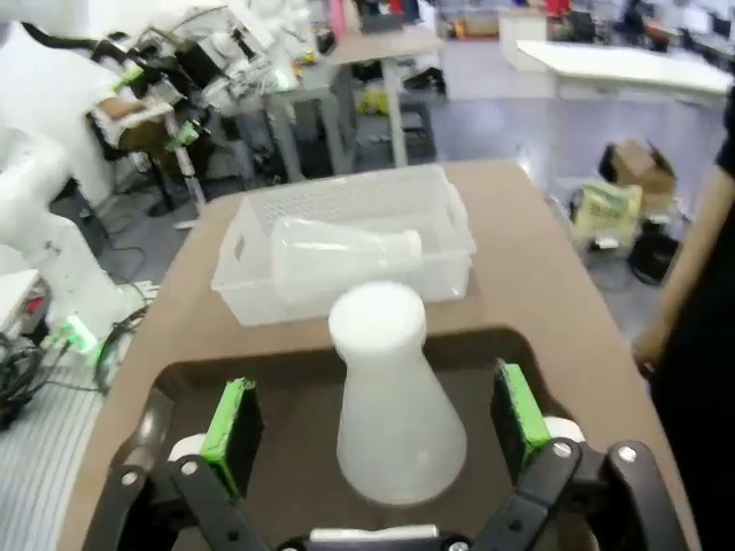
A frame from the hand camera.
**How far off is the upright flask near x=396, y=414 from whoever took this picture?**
23.3cm

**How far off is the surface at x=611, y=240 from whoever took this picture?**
163.8cm

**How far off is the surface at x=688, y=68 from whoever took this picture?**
142.5cm

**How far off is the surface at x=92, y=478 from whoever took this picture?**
34.0cm

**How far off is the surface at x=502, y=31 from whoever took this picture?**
457.5cm

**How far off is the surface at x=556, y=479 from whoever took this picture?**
8.0cm

